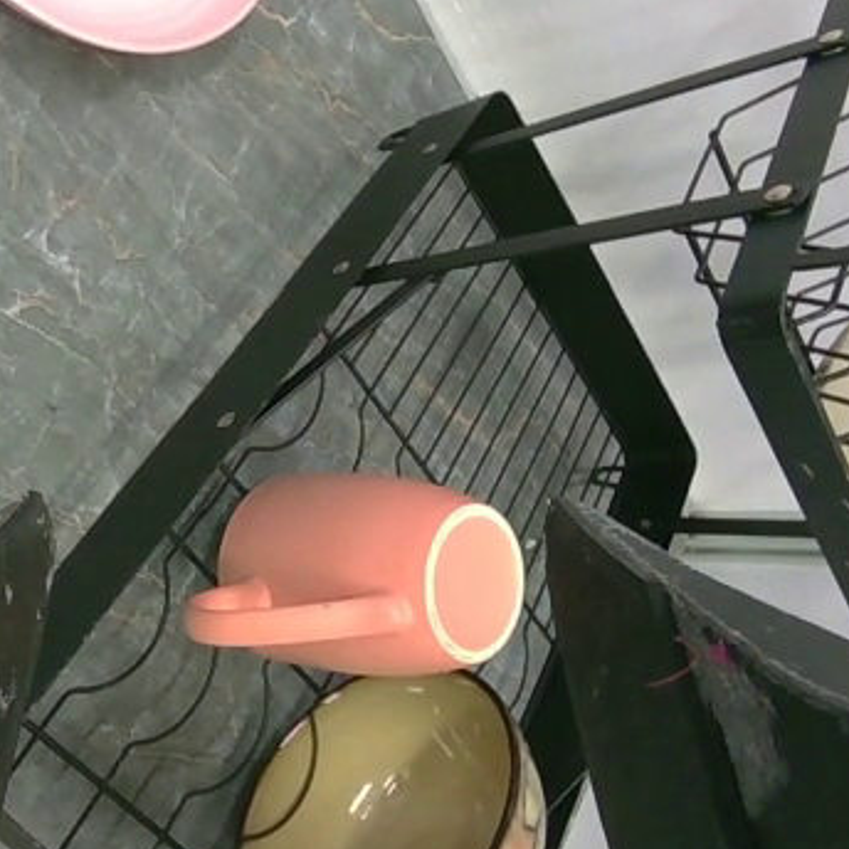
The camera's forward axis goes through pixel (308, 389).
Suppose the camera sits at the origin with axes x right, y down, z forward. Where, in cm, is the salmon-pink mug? [1.8, 6.7, 34.9]
